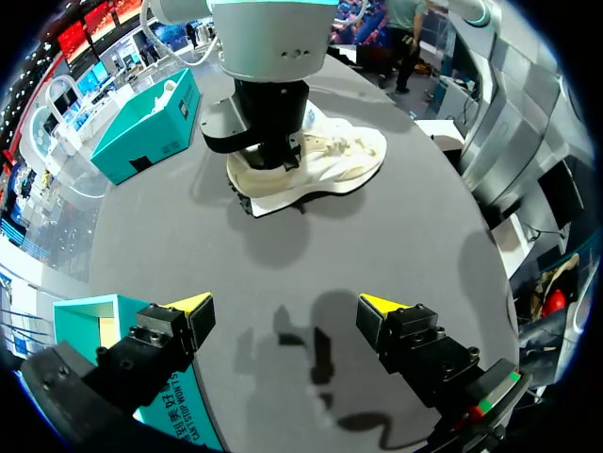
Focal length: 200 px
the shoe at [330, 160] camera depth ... 28.3 cm
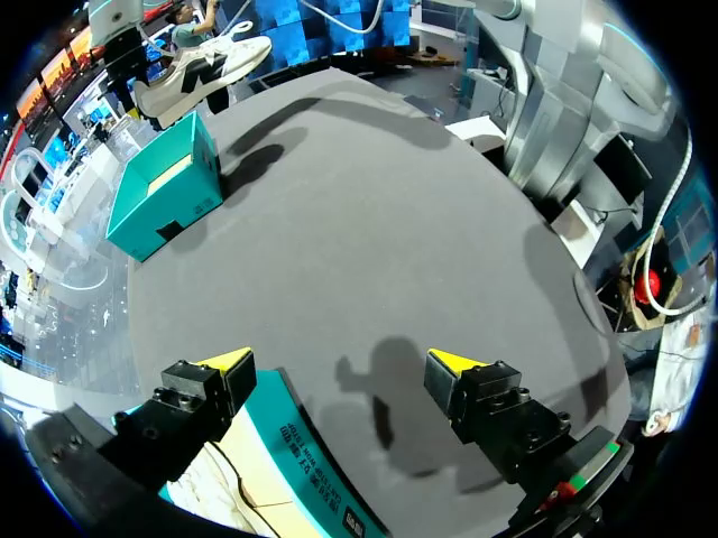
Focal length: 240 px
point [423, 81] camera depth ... 222.5 cm
